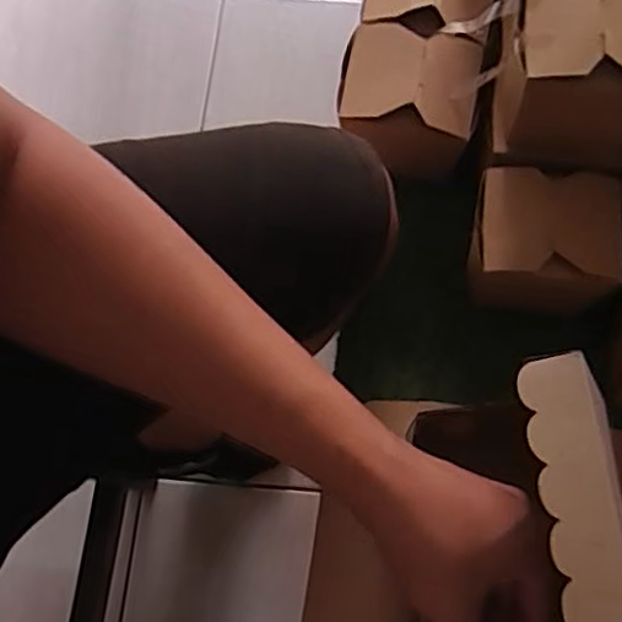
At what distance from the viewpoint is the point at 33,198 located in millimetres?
338

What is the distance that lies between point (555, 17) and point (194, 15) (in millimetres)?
948

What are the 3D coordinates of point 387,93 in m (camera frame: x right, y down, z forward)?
(0.055, -0.156, 0.542)

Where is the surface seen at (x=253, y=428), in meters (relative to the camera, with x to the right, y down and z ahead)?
(-0.029, 0.059, 0.361)

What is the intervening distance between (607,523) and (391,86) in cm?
34.5

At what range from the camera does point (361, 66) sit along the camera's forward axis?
0.56m

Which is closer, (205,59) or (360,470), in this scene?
(360,470)

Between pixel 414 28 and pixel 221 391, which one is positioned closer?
pixel 221 391

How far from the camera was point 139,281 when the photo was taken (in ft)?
1.14

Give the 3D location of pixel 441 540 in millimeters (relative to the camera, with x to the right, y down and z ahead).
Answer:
(65, 115, 354)

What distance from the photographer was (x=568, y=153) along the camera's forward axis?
1.720ft

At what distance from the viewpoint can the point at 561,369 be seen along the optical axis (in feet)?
1.19

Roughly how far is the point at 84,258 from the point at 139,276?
2.6cm

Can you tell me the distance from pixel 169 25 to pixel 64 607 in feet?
3.11

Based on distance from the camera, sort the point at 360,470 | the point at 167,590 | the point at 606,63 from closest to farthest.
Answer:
the point at 360,470, the point at 606,63, the point at 167,590

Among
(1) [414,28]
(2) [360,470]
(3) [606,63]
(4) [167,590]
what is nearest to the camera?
(2) [360,470]

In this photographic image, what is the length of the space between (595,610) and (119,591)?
752 millimetres

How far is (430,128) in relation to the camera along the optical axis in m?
0.54

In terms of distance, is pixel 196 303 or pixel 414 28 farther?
pixel 414 28

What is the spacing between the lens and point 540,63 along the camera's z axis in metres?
0.46

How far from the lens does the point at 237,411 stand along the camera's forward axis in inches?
14.05

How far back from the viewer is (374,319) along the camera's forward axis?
56.1 cm

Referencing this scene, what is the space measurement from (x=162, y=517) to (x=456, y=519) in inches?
26.85
